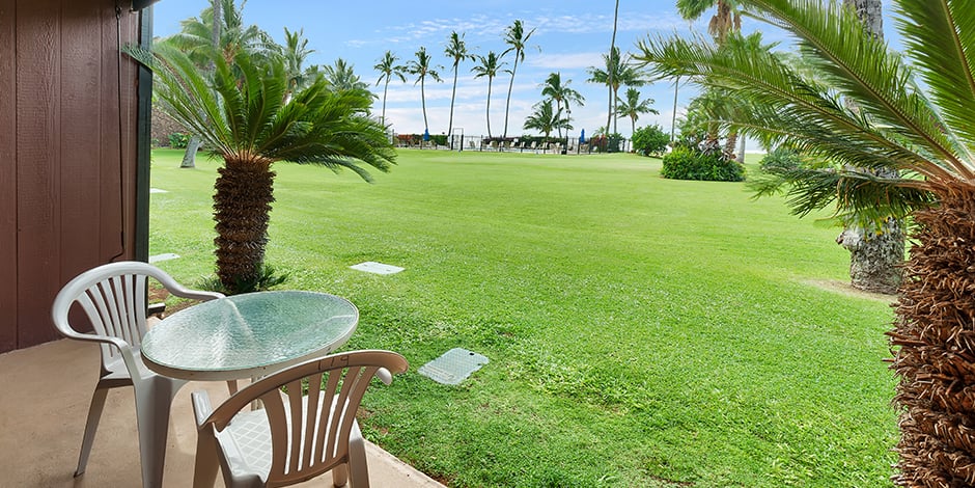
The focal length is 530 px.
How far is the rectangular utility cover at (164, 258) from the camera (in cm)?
684.8
